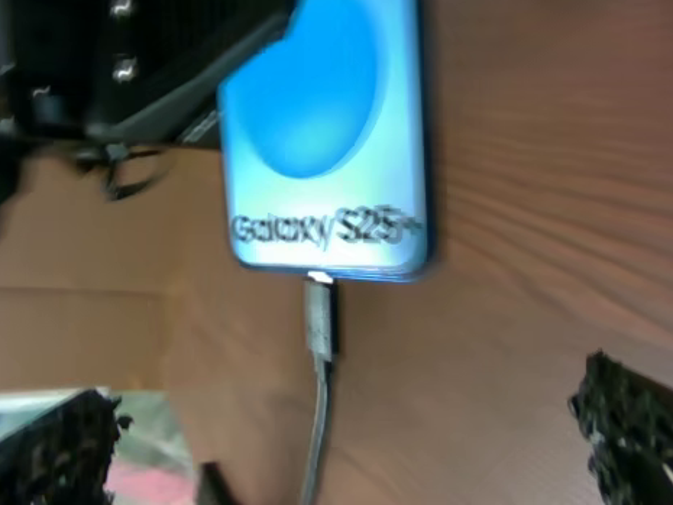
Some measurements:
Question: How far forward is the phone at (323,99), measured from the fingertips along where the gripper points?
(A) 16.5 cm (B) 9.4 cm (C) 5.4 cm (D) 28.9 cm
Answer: C

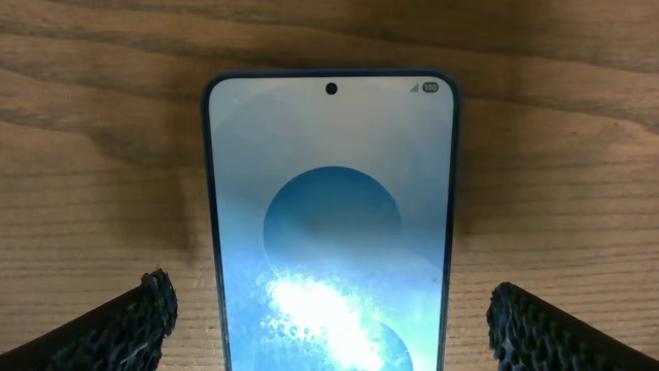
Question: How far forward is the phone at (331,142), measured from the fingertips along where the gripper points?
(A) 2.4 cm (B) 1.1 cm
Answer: A

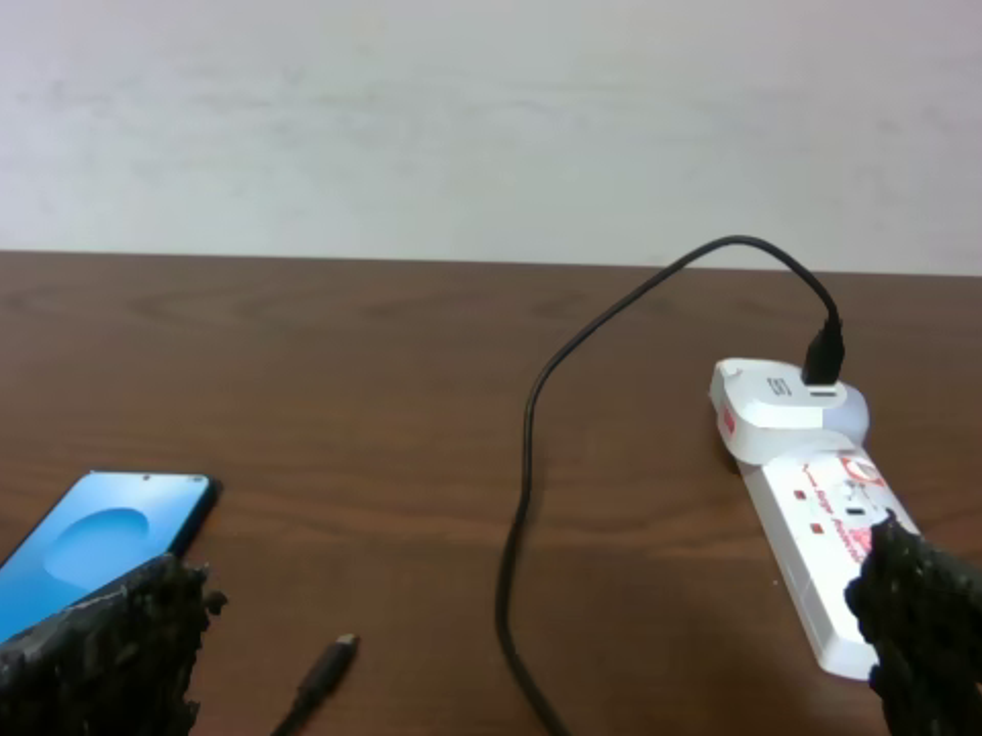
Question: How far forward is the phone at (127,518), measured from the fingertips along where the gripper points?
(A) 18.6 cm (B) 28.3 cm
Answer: A

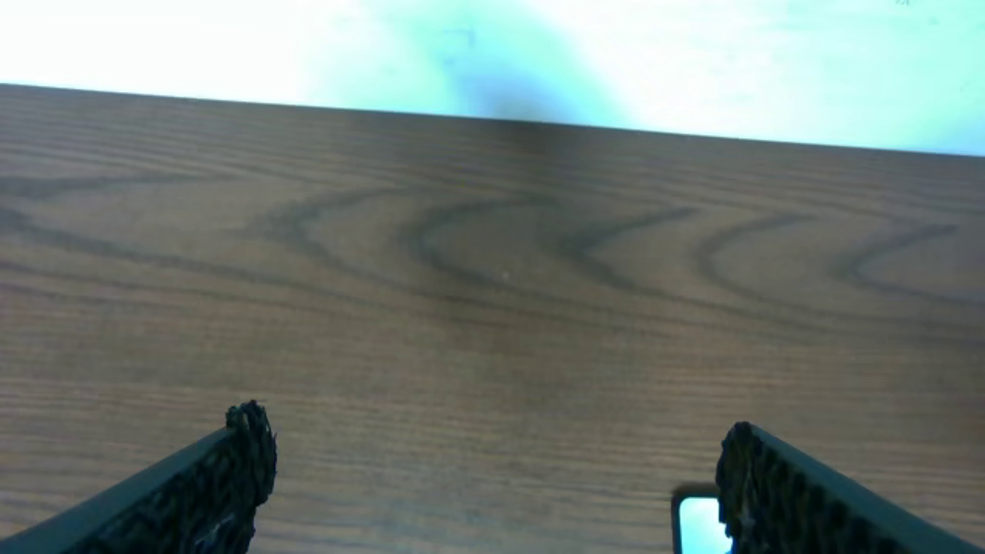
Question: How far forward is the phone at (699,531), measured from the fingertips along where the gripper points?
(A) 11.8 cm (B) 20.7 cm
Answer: A

